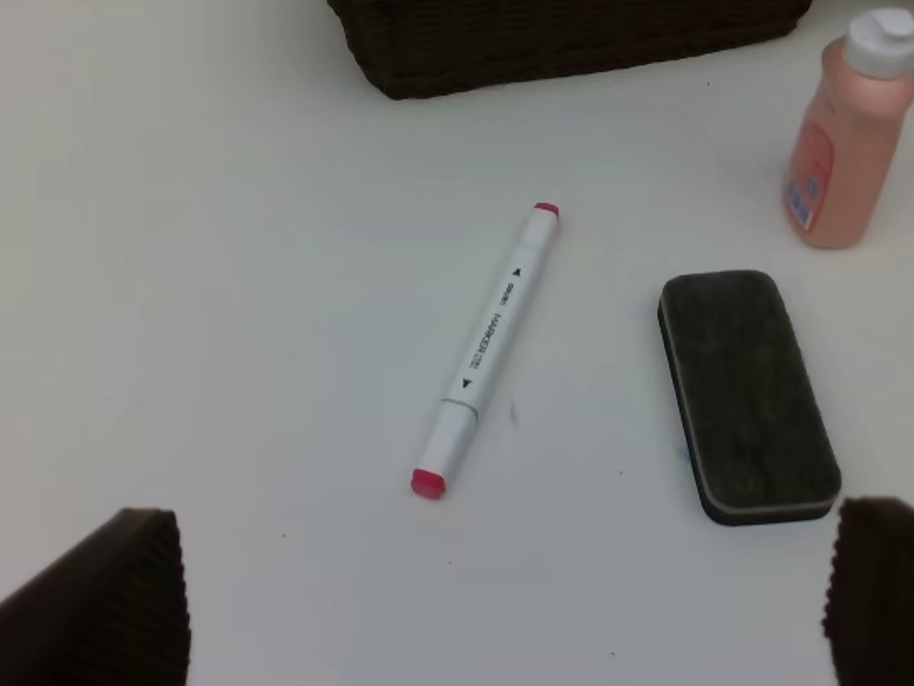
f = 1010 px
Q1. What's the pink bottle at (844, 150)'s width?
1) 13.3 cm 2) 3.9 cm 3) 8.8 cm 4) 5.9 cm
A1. 2)

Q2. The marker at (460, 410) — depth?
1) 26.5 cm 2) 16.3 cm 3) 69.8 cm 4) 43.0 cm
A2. 4)

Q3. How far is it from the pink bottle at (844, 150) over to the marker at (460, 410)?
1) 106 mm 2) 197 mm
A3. 2)

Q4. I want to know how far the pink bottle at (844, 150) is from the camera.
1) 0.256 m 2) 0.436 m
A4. 2)

